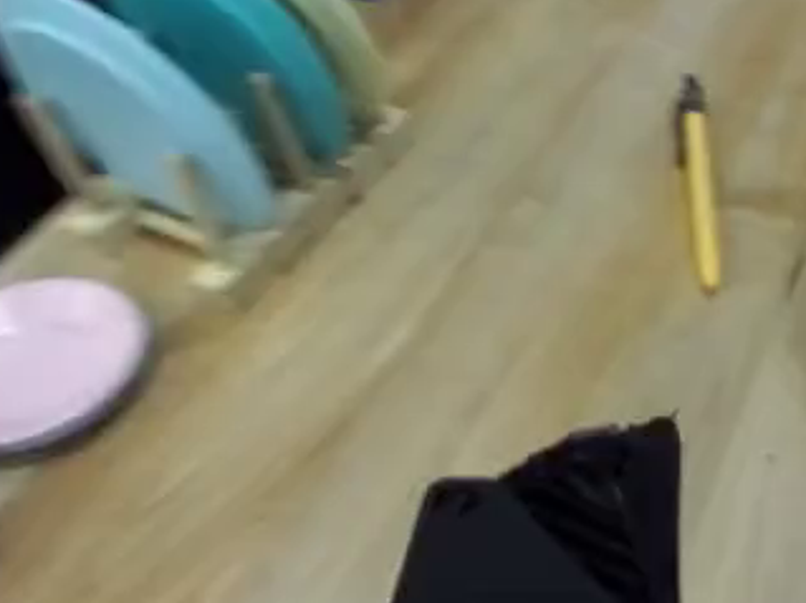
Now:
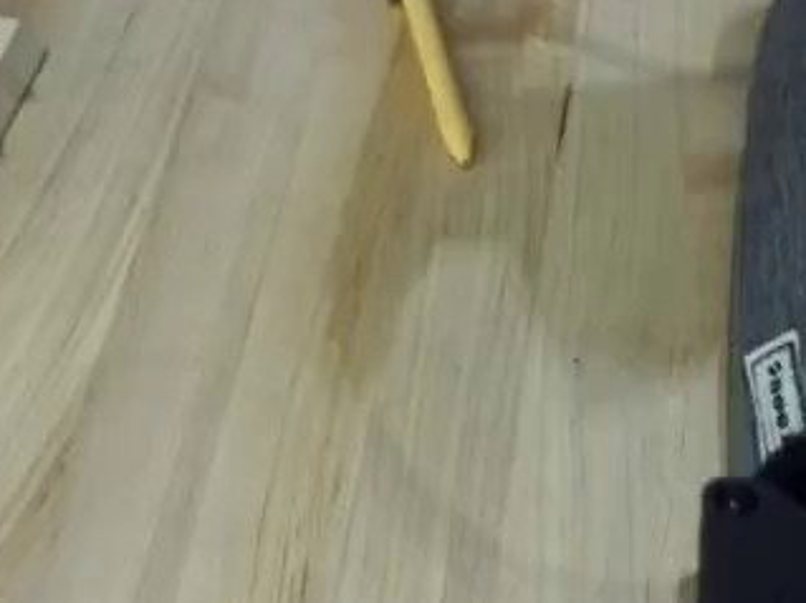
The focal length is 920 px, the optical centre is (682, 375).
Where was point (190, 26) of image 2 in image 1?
[522, 148]
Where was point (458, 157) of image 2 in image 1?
[707, 284]
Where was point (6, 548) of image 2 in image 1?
[283, 477]
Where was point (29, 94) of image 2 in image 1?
[394, 165]
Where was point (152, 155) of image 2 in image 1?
[471, 227]
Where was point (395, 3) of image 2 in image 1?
[680, 168]
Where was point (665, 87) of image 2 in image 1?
out of view
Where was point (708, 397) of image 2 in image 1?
out of view
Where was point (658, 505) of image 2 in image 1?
out of view
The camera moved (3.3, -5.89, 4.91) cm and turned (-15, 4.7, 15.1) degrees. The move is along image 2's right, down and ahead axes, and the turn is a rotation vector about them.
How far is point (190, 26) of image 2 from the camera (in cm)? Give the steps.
In image 1: (522, 148)
Lens distortion: small
Without the rotation = (522, 148) rotated by (15, -4.7, -15.1) degrees = (328, -68)
Disparity in x = 328 − 190 = 138 px
Pixels from centre = 328 − 682 = -354 px
Depth = (focal length × move right − pixels from centre × move ahead) ÷ disparity = (920 × 3.3 − (-354) × 4.91) ÷ 138 = (3036 − (-1738.14)) ÷ 138 = 4774.14 ÷ 138 = 34.6 cm
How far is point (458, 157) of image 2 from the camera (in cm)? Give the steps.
In image 1: (707, 284)
Lens distortion: small
Without the rotation = (707, 284) rotated by (15, -4.7, -15.1) degrees = (572, 37)
Disparity in y = 37 − 157 = -120 px
Pixels from centre = 37 − 375 = -338 px
Depth = (focal length × move down − pixels from centre × move ahead) ÷ disparity = (920 × (-5.89) − (-338) × 4.91) ÷ (-120) = (-5418.8 − (-1659.58)) ÷ (-120) = -3759.22 ÷ (-120) = 31.3 cm
